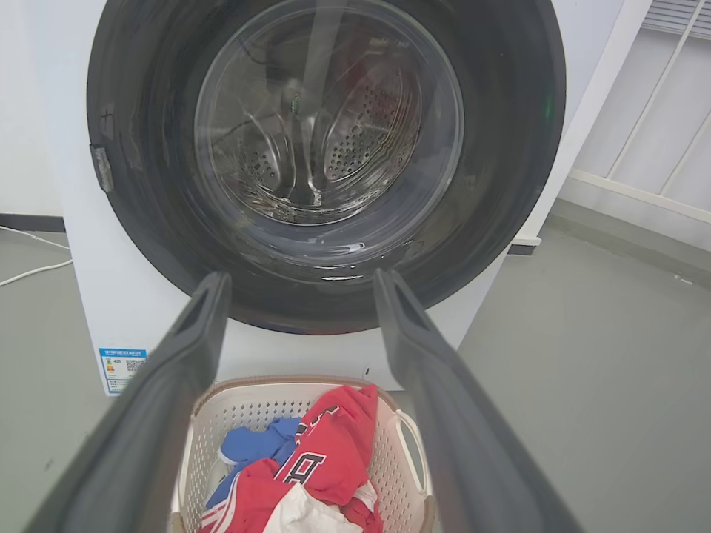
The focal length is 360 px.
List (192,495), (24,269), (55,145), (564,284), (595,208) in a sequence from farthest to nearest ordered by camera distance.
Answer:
(595,208) > (564,284) > (24,269) > (192,495) > (55,145)

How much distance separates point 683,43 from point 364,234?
4.846 feet

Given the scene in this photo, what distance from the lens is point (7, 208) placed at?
89.6 cm

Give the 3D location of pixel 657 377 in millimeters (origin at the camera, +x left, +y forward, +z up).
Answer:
(-765, 975, -284)

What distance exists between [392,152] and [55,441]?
2.230 feet

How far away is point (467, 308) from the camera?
64.3 cm

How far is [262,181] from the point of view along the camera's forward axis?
0.465 meters

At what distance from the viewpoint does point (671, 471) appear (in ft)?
2.435

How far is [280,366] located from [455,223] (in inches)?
14.54

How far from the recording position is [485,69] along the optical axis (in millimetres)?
375

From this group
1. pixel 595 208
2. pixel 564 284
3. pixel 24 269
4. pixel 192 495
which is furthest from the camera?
pixel 595 208

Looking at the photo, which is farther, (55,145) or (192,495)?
(192,495)

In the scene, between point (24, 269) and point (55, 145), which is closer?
point (55, 145)

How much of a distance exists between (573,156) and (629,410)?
2.667 ft

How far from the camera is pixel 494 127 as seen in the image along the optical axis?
408 mm

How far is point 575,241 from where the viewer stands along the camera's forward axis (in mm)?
1600

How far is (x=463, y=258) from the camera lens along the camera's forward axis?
1.573 ft

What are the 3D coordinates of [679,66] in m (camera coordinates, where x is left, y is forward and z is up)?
(-1.100, 1.254, 0.678)

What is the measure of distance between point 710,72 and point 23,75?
2003 millimetres

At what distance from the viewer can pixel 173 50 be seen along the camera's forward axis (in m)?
0.318

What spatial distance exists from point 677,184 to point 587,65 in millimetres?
1330

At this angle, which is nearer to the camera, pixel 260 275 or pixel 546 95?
pixel 546 95

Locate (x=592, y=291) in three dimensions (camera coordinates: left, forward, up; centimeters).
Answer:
(-79.1, 128.7, -8.3)
